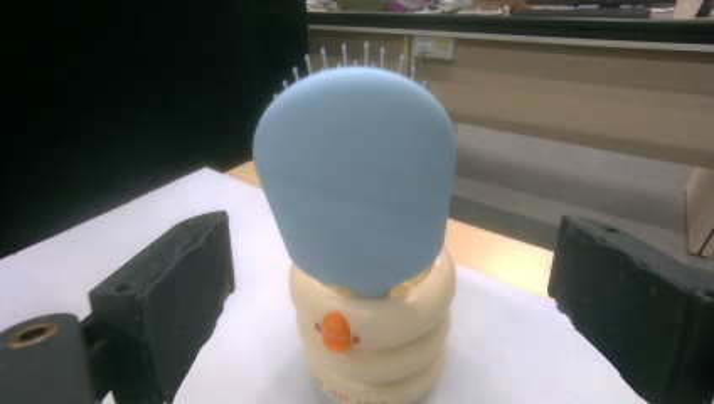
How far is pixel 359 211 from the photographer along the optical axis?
0.142 meters

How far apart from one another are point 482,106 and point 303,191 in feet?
5.382

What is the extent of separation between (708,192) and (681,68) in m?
0.550

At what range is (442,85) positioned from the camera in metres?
1.664

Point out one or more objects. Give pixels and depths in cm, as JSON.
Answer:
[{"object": "holder", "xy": [371, 335], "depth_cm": 19.3}]

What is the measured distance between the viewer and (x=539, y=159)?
6.980ft

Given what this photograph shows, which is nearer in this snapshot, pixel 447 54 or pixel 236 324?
pixel 236 324

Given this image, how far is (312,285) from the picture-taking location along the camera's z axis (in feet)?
0.678

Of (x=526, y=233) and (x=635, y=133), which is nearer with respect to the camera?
(x=635, y=133)

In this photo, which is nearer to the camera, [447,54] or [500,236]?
[500,236]

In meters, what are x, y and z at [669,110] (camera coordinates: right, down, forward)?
(1.070, -0.314, 1.243)

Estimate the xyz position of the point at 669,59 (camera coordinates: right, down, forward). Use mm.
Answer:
(1010, -459, 1174)

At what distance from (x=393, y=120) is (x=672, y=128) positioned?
160.2 centimetres

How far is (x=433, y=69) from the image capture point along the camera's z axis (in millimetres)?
1645

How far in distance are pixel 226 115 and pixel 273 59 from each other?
293 millimetres

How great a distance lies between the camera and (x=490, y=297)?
1.068ft

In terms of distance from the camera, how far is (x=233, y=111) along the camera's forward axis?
1.483 m

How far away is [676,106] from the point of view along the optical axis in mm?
1229
